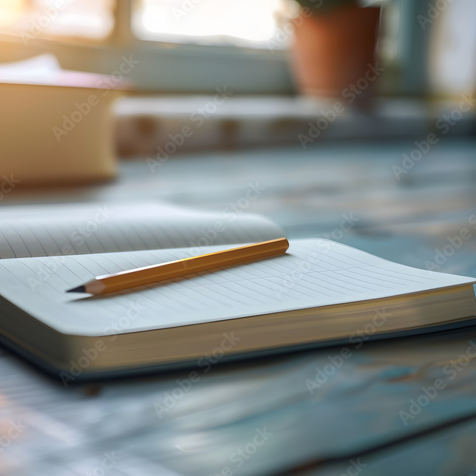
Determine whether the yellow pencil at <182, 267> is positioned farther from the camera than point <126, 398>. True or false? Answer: true
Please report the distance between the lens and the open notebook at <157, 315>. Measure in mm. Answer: 368mm
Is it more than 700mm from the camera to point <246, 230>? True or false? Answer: false
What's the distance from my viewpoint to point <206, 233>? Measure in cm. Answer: 47cm
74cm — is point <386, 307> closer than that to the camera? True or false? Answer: true
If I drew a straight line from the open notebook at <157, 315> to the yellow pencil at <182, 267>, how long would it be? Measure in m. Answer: 0.04m
